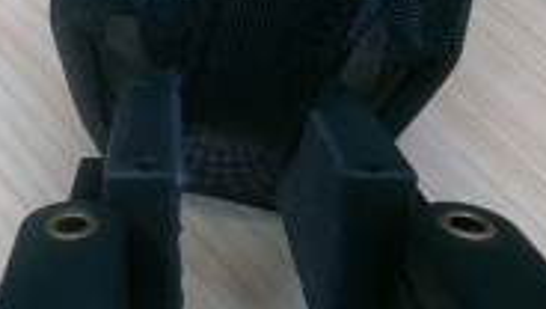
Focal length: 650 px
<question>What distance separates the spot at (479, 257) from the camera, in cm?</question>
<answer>7 cm</answer>
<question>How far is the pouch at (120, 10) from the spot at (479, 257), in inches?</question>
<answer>2 in</answer>
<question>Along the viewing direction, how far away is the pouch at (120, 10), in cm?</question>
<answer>9 cm</answer>
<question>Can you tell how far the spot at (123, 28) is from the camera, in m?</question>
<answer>0.09 m</answer>
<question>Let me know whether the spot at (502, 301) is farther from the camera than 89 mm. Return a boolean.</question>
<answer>false</answer>
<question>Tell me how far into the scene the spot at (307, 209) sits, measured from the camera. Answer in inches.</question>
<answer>3 in</answer>
